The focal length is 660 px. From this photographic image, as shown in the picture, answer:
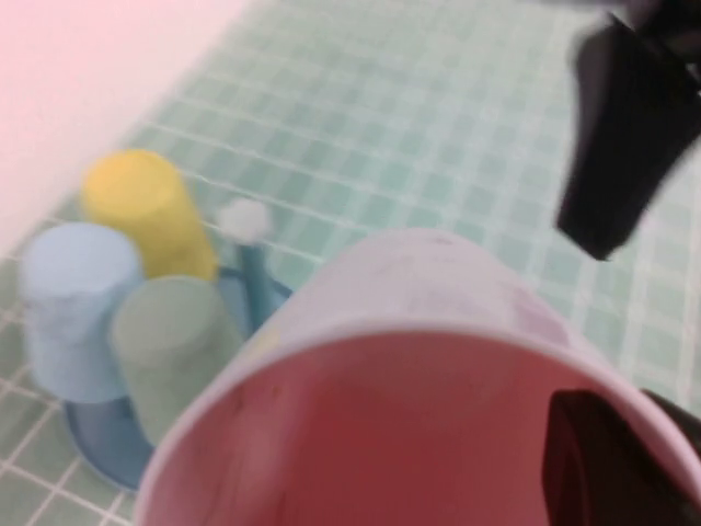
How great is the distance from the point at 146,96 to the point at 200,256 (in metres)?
0.276

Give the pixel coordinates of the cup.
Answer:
[383,437]

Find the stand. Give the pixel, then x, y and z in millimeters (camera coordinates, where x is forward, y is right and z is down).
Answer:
[103,454], at (409, -152, 113)

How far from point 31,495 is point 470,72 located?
1.813 feet

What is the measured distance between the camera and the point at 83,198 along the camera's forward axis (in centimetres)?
39.7

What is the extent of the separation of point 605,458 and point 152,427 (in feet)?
1.009

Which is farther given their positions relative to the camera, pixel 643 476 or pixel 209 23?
pixel 209 23

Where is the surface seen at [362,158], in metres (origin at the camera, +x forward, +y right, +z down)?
(0.610, 0.009, -0.102)

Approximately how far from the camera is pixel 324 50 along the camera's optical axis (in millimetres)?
722

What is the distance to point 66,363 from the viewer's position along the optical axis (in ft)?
1.197

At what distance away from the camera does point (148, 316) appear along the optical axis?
0.332m

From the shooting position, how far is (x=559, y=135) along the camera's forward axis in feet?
2.087

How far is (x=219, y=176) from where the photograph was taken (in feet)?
1.934

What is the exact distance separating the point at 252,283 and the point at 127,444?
0.127 m

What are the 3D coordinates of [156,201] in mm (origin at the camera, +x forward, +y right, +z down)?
(394, -116, -40)

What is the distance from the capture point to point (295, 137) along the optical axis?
62.7cm

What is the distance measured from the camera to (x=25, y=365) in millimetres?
453

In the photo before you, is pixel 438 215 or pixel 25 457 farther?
pixel 438 215

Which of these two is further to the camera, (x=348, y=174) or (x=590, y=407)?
(x=348, y=174)
